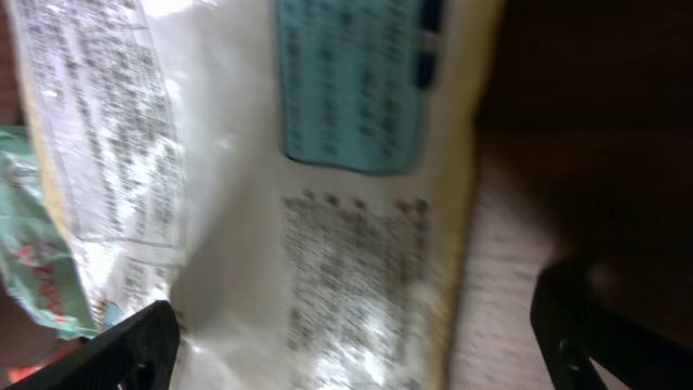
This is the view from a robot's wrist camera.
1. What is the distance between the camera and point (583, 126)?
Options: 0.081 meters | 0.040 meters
0.081 meters
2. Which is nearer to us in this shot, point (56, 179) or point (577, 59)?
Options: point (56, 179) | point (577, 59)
point (577, 59)
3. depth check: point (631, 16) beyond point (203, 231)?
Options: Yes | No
No
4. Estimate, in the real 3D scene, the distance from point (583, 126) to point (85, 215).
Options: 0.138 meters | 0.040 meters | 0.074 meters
0.138 meters
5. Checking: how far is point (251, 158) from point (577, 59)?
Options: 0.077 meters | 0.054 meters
0.077 meters
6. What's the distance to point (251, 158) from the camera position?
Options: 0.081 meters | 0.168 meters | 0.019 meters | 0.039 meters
0.081 meters
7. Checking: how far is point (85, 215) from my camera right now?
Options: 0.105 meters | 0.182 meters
0.105 meters
